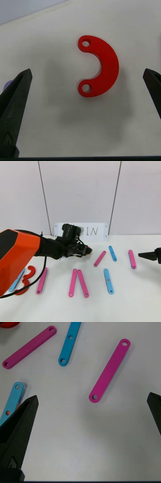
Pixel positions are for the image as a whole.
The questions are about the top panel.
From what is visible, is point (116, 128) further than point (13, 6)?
No

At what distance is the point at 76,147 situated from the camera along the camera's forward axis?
0.461 feet

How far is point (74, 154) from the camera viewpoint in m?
0.139

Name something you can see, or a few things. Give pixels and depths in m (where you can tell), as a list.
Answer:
- loose red curve (110, 66): 0.160 m
- lilac bar (7, 84)

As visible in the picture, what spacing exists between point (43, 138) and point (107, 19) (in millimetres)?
155

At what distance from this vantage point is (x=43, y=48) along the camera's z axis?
0.162 metres

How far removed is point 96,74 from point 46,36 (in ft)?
0.236

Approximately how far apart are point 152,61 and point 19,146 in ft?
0.559

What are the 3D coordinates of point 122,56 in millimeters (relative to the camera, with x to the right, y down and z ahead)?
(49, -28, 169)

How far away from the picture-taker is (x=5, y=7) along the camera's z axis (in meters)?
0.170

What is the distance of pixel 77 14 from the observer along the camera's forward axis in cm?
17.7

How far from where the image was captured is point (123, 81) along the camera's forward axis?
0.531ft

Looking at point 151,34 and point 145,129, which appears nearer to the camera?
point 145,129

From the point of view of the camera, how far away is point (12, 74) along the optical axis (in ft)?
0.495

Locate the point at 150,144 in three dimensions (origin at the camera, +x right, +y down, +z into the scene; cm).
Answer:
(7.2, 6.6, 14.8)

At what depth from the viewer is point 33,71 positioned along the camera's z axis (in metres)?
0.154

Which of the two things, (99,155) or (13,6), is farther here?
(13,6)
